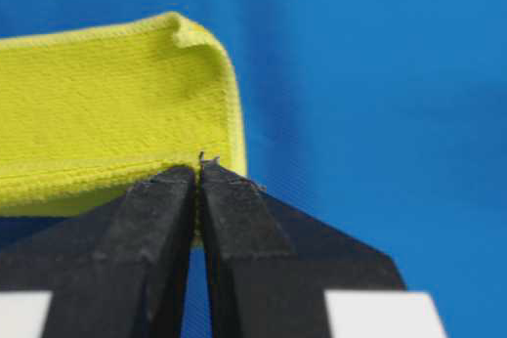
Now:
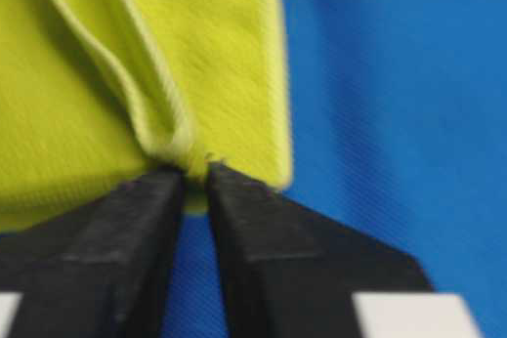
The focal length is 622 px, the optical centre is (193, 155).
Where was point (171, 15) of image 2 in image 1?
hidden
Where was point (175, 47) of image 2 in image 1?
hidden
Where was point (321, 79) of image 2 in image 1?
hidden
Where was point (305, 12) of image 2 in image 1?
hidden
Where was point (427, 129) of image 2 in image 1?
hidden
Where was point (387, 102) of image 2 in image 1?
hidden
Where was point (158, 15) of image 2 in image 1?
hidden
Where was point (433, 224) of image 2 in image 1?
out of view
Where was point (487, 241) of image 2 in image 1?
out of view
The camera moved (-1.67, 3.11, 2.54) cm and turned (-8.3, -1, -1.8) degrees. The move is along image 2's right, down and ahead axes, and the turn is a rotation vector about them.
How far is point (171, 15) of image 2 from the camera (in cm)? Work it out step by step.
In image 1: hidden, so can't triangulate
Depth by eye ≈ 17.4 cm
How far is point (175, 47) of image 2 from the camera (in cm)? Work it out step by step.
In image 1: hidden, so can't triangulate
Depth by eye ≈ 17.1 cm
